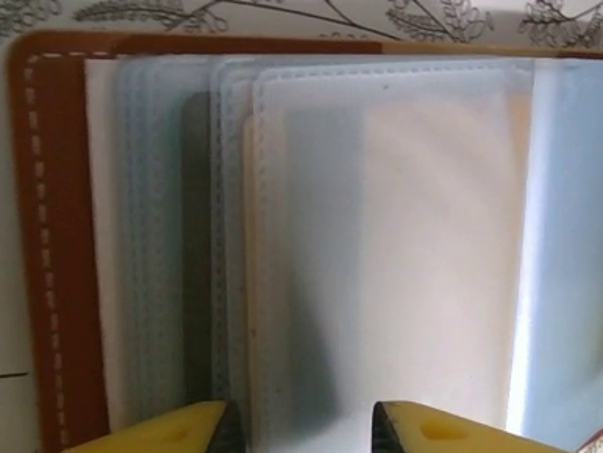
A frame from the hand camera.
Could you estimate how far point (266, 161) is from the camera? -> 0.084 m, roughly.
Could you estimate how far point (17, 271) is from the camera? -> 0.084 m, roughly.
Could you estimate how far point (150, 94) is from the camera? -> 0.079 m, roughly.
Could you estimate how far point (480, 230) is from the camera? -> 0.114 m, roughly.
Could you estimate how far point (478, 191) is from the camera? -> 0.111 m, roughly.
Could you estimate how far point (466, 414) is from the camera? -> 0.124 m, roughly.
